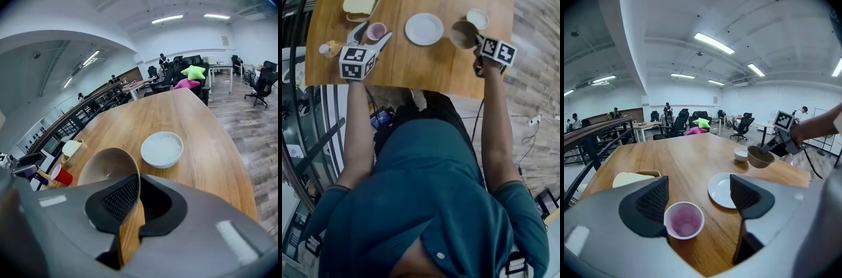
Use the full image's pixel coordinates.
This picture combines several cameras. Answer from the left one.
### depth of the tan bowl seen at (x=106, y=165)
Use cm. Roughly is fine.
14

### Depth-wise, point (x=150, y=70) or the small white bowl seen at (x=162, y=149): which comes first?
small white bowl seen at (x=162, y=149)

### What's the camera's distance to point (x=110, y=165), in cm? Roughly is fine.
14

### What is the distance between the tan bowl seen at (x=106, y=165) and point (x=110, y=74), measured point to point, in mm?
6145

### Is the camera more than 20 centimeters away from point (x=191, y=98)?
yes

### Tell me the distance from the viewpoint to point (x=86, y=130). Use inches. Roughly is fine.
27

